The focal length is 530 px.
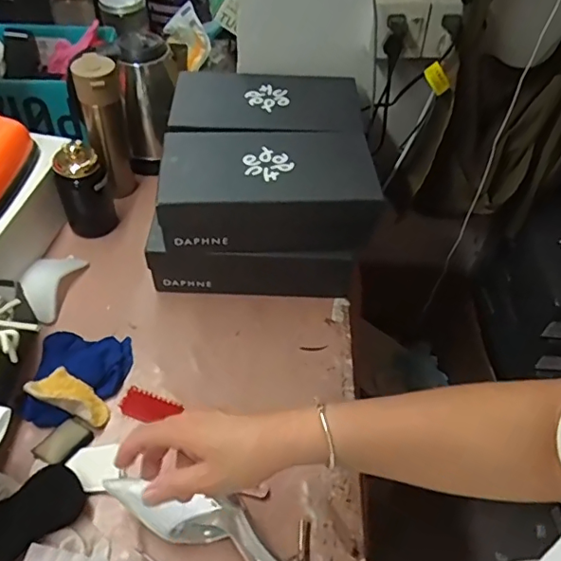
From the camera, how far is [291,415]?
395 millimetres

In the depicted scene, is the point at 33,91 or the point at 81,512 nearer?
the point at 81,512

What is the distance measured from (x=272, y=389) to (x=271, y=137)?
13.95 inches

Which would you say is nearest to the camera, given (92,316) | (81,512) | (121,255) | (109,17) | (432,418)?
(432,418)

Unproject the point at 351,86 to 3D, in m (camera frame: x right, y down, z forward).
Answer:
(0.116, -0.319, 0.877)

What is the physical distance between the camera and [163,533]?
0.562 metres

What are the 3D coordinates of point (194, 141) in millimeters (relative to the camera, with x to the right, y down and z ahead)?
(-122, -197, 756)

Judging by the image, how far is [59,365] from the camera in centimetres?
69.2

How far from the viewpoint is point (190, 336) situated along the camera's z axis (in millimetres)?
770

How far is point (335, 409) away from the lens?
391 millimetres

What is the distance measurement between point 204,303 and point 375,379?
1.924 ft

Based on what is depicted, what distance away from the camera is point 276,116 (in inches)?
32.43

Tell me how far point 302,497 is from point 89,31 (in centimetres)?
92.1

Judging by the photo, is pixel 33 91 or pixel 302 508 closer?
pixel 302 508

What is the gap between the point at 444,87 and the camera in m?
0.829

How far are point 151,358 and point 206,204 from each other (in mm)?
239

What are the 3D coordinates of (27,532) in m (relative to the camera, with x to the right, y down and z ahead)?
(-0.276, 0.274, 0.579)

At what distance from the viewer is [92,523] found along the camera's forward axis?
0.602 m

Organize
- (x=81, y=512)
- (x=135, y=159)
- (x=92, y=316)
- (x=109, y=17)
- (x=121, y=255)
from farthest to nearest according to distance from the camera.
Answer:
(x=109, y=17)
(x=135, y=159)
(x=121, y=255)
(x=92, y=316)
(x=81, y=512)

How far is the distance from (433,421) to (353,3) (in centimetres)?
65.9

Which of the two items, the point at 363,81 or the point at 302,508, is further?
the point at 363,81

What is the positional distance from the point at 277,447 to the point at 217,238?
1.302 ft

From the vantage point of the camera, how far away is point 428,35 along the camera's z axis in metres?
0.810
